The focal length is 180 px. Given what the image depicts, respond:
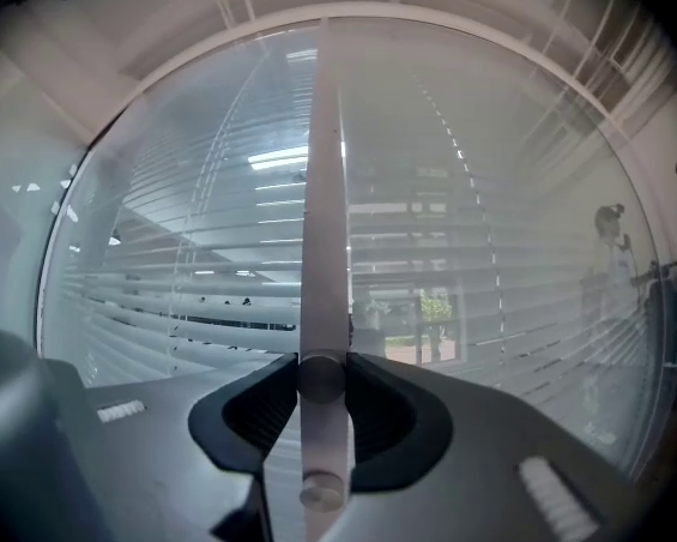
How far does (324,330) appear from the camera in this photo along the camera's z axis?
11.1 cm

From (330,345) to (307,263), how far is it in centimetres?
5.5

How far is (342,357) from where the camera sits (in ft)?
0.347

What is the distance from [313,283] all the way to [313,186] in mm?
71

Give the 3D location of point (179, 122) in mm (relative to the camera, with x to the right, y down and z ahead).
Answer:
(-352, -338, 245)

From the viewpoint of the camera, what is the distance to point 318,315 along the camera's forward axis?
0.113 m

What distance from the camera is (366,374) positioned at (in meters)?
0.084

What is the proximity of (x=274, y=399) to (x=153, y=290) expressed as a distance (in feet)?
0.752

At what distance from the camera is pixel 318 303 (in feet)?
0.375

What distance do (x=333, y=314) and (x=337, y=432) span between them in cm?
8.1

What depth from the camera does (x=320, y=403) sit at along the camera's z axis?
0.098 meters

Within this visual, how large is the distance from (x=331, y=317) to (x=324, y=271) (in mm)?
30

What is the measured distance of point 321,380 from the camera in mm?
99

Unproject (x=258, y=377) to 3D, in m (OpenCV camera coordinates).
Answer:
(-0.036, 0.049, 0.071)

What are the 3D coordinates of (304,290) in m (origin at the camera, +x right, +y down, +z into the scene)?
(-0.022, 0.013, 0.115)

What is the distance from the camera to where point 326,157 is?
0.426 feet

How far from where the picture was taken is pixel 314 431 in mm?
99
